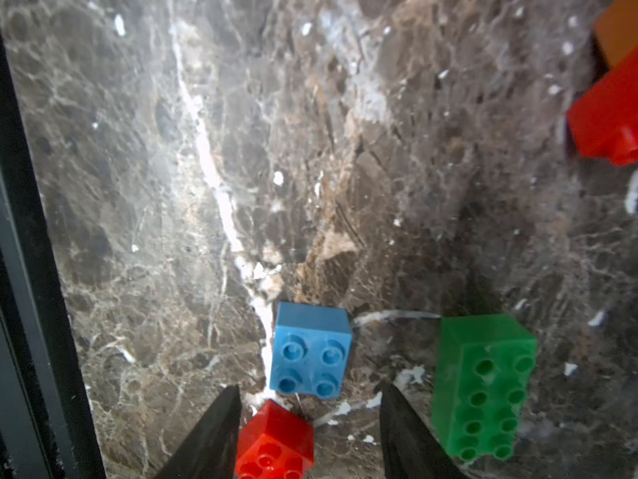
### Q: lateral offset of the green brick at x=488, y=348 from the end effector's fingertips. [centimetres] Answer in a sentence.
The off-center distance of the green brick at x=488, y=348 from the gripper centerline is 7.6 cm to the right.

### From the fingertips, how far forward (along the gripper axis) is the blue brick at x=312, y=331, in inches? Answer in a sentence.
Looking down the gripper's axis, the fingertips are behind the blue brick at x=312, y=331 by 0.9 in.

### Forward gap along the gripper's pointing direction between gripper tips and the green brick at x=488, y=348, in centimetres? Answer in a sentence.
The remaining forward travel before the fingers are even with the green brick at x=488, y=348 is 2.0 cm.

